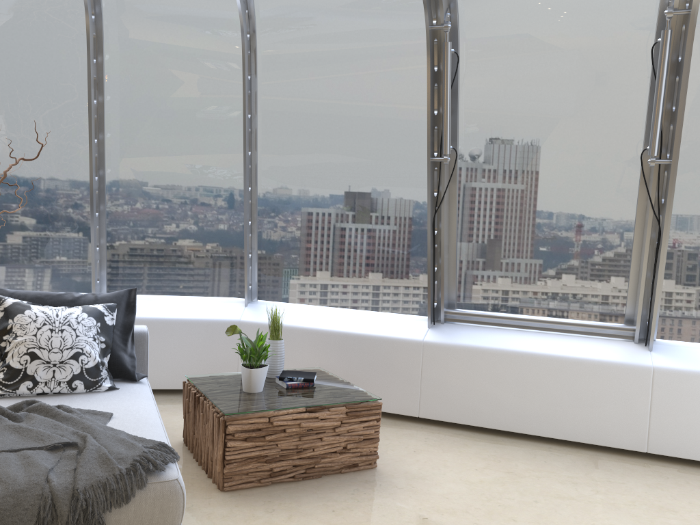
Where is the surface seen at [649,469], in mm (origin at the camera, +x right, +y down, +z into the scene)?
(1898, 1314, 3839)

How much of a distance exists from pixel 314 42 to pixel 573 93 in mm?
1915

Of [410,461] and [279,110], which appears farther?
[279,110]

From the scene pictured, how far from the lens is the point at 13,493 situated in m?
2.07

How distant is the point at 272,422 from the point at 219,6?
310 cm

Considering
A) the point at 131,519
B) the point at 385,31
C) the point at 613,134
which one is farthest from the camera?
the point at 385,31

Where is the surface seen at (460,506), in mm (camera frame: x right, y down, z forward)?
(576, 1274, 3161)

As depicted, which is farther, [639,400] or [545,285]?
[545,285]

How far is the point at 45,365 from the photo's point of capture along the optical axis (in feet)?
10.4

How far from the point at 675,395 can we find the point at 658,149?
1.59m

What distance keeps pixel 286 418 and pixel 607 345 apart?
2.38 metres

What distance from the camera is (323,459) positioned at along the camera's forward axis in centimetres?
343

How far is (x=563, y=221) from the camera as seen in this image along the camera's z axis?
14.4ft

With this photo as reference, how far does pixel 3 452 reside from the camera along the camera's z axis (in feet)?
7.64

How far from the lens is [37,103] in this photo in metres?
4.65

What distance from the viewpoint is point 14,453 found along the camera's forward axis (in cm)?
234

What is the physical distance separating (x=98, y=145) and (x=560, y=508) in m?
4.15

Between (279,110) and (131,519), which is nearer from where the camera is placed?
(131,519)

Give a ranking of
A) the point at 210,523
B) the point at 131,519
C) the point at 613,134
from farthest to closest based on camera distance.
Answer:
the point at 613,134, the point at 210,523, the point at 131,519

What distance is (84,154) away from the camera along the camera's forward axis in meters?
4.84

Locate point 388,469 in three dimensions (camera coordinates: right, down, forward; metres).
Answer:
(0.23, 1.23, 3.61)

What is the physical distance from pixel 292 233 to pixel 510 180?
1.86m

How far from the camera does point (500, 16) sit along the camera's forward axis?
4.07 meters
